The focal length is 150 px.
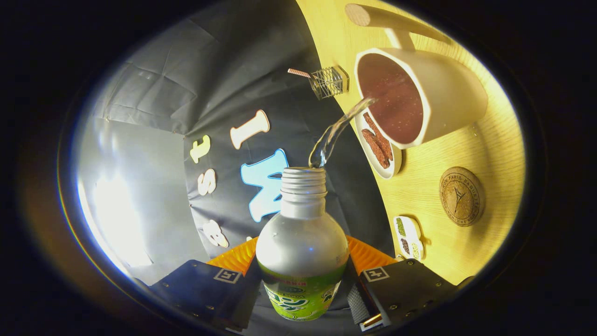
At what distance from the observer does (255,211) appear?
73.0cm

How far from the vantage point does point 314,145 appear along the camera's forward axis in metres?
0.666

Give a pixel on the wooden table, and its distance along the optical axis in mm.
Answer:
(433, 163), 152 mm

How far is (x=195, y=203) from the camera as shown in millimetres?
979

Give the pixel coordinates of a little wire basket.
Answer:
(329,82)

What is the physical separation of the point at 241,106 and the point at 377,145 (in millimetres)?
915

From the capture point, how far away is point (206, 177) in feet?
3.062

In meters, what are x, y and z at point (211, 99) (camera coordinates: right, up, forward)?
(-0.639, 0.597, 0.800)

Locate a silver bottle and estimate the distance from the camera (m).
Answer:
(302,242), 0.078 m

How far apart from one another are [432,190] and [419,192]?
4.3 centimetres

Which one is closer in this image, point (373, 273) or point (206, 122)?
point (373, 273)

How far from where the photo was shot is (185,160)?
109.4cm

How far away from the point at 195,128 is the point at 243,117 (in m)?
0.543

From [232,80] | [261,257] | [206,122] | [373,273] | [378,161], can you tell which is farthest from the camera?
[206,122]

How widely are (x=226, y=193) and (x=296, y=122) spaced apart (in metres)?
0.611

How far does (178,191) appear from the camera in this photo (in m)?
1.084

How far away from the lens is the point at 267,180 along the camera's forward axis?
0.726m

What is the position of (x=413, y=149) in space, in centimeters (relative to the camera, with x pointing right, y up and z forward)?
(17.7, 4.5, 19.5)

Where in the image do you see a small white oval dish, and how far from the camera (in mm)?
(397, 163), 233 mm

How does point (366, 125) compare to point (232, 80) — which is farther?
point (232, 80)

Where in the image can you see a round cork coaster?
(461, 196)

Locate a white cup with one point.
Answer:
[419, 96]

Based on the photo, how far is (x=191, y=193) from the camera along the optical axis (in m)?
1.011
